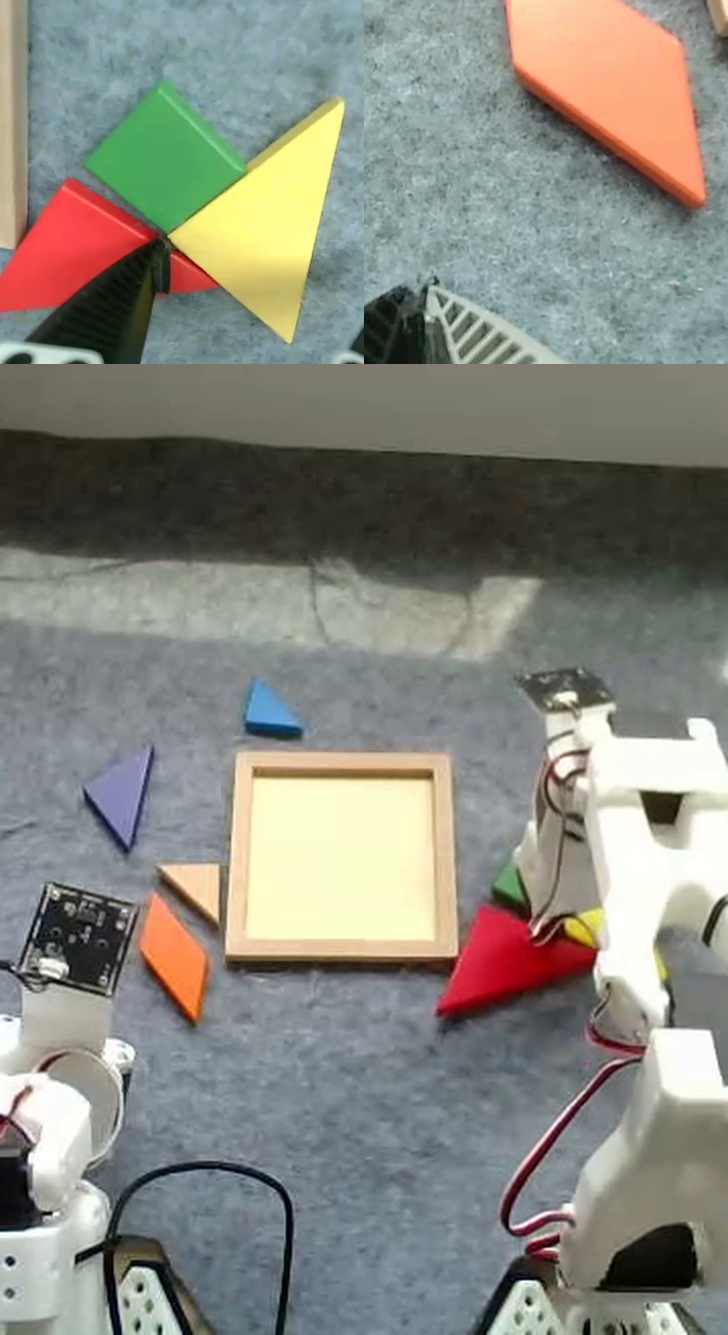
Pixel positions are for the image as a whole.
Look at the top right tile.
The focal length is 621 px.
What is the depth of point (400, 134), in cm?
14.5
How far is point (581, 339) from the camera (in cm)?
13.4
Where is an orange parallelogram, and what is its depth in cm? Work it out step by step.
Position in the image: (604, 61)
Endpoints: (562, 116), (638, 12)
Apparent size = sqrt((638 - 562)^2 + (116 - 12)^2) = 129 px
Physical size: about 2.6 cm
Depth = focal length * physical size / apparent size = 621 * 2.6 / 129 = 12.5 cm
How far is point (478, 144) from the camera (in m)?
0.142
